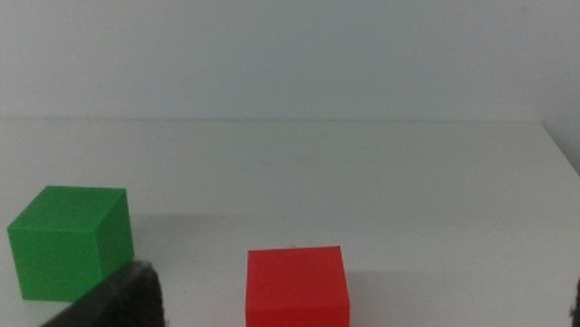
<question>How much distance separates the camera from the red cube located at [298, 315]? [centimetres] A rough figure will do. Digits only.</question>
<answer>32</answer>
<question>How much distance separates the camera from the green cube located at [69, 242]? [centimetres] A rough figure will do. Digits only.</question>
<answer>39</answer>
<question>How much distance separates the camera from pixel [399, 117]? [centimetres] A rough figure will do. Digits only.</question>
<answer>65</answer>
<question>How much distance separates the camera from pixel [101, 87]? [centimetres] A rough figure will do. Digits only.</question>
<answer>65</answer>
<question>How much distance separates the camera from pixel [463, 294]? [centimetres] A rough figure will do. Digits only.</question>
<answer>41</answer>
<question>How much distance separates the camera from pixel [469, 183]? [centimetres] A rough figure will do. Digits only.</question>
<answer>54</answer>
